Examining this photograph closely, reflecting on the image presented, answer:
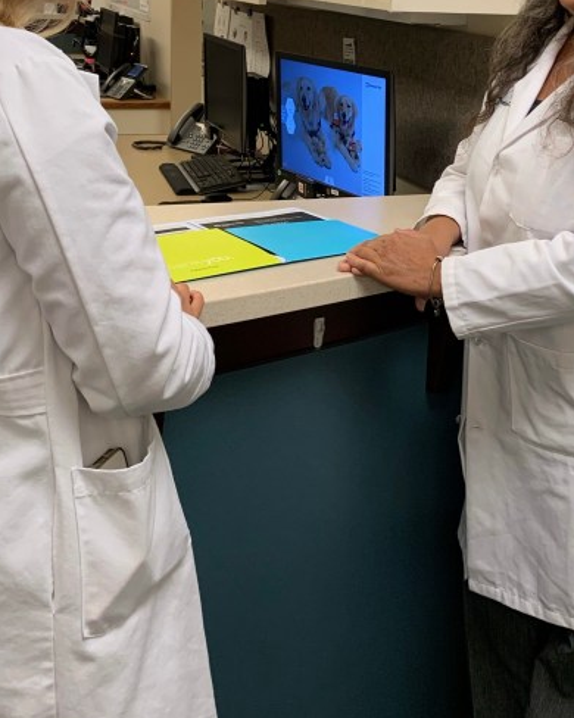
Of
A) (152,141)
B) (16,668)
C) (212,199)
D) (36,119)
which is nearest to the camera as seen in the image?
(36,119)

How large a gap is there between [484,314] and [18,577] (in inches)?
23.9

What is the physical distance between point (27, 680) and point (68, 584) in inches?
3.9

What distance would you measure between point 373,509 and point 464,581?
0.75 feet

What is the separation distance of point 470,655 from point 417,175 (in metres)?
1.18

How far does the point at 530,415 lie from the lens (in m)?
1.33

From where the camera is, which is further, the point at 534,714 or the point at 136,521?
the point at 534,714

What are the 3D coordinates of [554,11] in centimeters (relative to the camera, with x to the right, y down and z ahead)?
(36, -46, 138)

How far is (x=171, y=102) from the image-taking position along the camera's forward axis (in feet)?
14.7

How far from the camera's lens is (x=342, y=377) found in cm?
142

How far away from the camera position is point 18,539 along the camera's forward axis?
0.94 meters

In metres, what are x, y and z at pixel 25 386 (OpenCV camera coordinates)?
(-0.22, 0.02, 0.92)

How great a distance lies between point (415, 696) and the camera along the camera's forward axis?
67.6 inches

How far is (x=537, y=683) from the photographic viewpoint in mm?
1459

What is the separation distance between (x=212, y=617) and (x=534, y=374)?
521 millimetres

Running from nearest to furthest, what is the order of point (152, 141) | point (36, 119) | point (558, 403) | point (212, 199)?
1. point (36, 119)
2. point (558, 403)
3. point (212, 199)
4. point (152, 141)

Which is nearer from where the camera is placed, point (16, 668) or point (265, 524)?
point (16, 668)

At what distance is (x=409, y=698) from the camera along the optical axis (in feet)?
5.61

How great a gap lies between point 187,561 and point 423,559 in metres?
0.65

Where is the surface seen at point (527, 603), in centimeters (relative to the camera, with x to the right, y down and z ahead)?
(32, 33, 142)

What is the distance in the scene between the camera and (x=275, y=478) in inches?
55.0

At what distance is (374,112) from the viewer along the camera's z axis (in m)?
2.25

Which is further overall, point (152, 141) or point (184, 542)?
point (152, 141)
